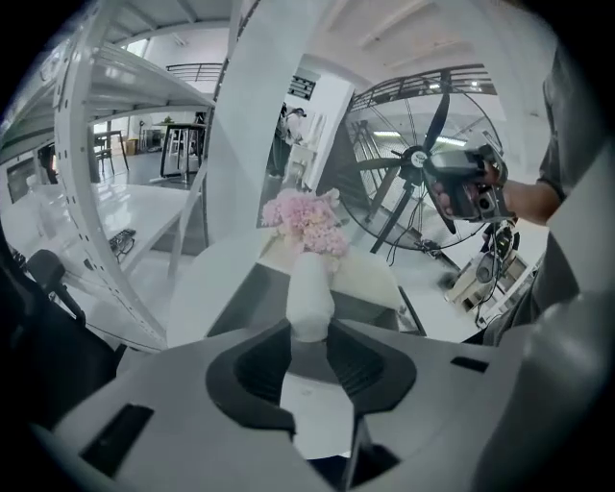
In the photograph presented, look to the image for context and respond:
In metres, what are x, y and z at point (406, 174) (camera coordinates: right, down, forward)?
(0.413, -0.297, 0.490)

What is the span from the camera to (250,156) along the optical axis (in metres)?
0.45

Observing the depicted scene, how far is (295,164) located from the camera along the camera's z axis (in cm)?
252.4

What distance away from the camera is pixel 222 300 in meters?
0.16

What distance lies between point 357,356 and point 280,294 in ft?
0.60

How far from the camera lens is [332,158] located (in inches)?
100.25

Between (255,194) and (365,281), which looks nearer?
(365,281)

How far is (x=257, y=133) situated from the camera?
1.352 ft

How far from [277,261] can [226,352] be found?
15.4 cm

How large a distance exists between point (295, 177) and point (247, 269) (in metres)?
2.85

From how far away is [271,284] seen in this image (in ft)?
0.78

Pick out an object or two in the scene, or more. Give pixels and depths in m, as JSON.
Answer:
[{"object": "flowers", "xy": [305, 220], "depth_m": 0.211}, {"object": "box", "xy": [250, 299], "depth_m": 0.208}, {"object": "cylinder", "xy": [309, 288], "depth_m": 0.112}]

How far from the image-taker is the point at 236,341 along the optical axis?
6.8 centimetres

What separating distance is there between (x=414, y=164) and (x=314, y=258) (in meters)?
0.59

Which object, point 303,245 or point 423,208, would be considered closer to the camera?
point 303,245

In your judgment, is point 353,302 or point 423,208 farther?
point 423,208

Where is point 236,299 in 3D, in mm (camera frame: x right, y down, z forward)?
(-90, 69, 173)

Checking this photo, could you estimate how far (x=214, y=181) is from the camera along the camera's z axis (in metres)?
0.47
